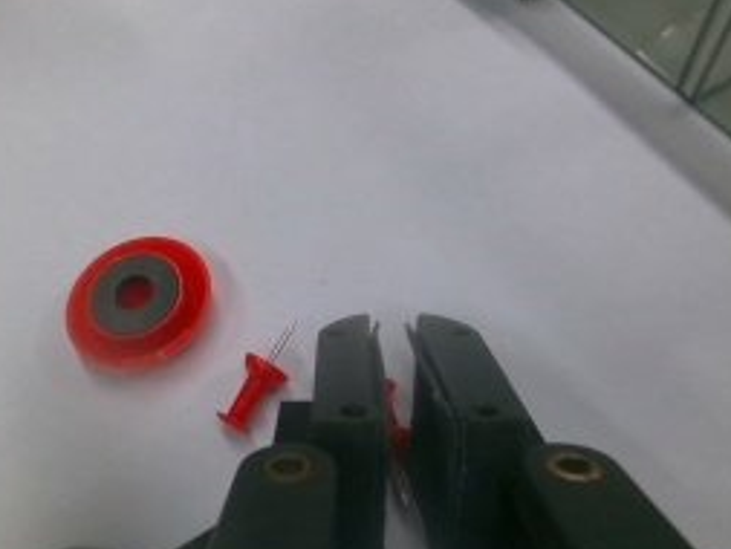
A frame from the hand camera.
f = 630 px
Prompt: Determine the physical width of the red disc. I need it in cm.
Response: Just about 2.8 centimetres.

